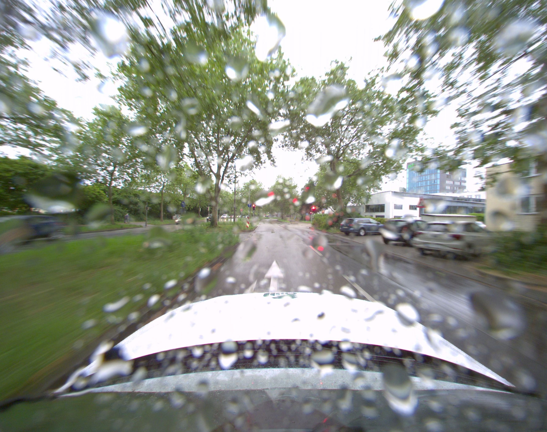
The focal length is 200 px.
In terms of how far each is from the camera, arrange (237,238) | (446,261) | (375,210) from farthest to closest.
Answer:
(375,210), (237,238), (446,261)

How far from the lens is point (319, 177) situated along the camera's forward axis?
54374mm

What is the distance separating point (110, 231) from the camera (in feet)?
71.4

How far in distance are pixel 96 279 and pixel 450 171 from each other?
1496cm

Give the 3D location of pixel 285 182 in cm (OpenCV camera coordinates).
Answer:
(255, -1023, 6487)

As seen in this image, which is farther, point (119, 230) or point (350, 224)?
point (119, 230)

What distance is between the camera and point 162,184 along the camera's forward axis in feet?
127

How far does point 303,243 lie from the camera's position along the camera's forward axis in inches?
444

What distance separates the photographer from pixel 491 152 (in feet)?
35.9

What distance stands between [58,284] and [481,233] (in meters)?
12.8

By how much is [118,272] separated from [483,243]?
40.3 ft

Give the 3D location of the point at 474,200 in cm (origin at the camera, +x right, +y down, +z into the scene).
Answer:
(6193, -431, 6437)

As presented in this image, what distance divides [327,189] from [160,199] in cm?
4112

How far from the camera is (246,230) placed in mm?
20049

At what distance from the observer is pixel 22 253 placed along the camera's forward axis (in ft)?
20.6

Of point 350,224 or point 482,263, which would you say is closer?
point 482,263

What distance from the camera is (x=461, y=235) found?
749 cm

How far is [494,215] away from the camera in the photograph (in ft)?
69.4

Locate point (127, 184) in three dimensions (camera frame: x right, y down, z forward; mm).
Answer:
(-20747, -4094, 28378)

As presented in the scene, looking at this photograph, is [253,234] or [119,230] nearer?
[253,234]

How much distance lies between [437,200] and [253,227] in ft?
215

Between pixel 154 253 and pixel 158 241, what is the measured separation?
409mm

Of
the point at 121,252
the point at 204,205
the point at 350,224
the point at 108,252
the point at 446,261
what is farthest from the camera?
the point at 204,205
